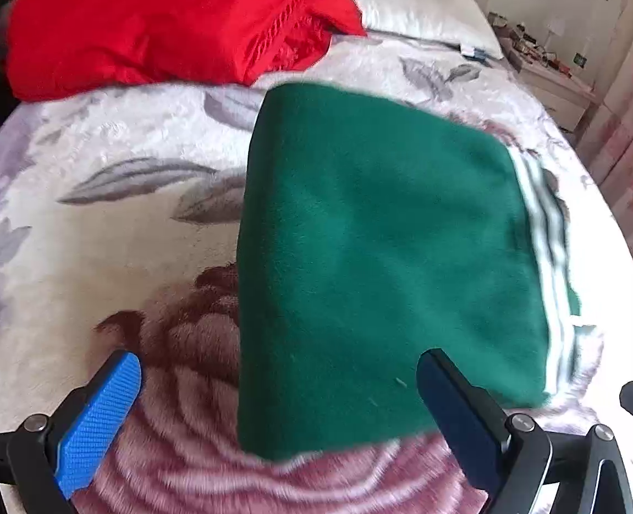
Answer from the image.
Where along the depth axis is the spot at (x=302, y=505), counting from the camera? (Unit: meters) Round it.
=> Roughly 0.22 m from the viewpoint.
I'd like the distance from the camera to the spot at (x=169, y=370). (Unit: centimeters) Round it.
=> Maybe 27 cm.
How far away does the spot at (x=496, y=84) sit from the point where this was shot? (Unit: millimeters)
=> Roughly 662 mm from the viewpoint.
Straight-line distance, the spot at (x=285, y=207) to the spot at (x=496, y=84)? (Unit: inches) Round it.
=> ~30 in
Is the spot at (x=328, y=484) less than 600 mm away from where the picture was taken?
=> Yes.
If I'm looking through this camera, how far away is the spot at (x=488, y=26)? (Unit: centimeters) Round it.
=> 74 cm.
